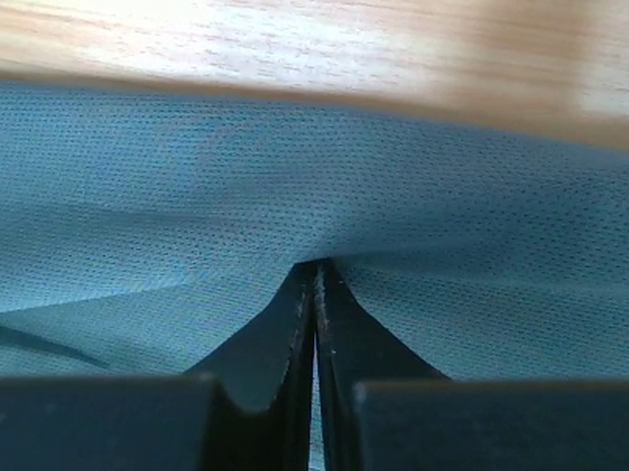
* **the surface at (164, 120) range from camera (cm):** 14.5
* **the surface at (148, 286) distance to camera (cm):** 16.3
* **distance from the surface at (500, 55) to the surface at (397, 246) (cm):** 4.9
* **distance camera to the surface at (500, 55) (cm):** 11.5
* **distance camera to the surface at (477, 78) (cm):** 11.9
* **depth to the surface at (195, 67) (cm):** 13.7
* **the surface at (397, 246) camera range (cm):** 14.2
